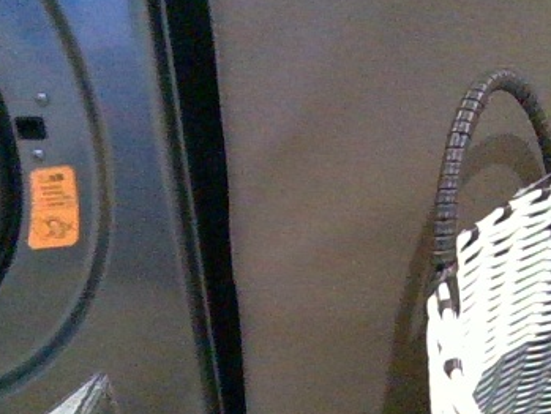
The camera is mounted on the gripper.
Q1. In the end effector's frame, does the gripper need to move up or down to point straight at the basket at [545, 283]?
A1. down

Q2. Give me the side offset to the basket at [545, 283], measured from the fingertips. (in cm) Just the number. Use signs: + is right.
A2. 12.5

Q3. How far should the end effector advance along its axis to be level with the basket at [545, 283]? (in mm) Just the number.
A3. 219

